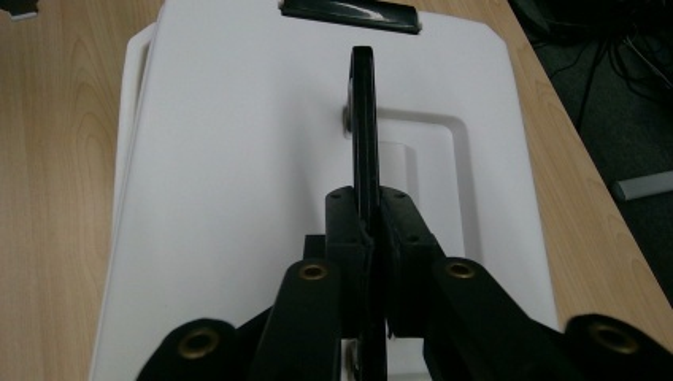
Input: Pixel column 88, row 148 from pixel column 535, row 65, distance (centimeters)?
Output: 46.6 cm
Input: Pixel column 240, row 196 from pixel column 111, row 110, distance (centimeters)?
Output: 22.6 cm
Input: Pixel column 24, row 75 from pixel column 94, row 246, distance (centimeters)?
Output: 16.7 cm
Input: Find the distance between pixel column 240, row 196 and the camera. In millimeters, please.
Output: 149 mm
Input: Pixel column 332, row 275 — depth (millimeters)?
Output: 68 mm
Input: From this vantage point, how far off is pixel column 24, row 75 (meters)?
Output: 0.294 m
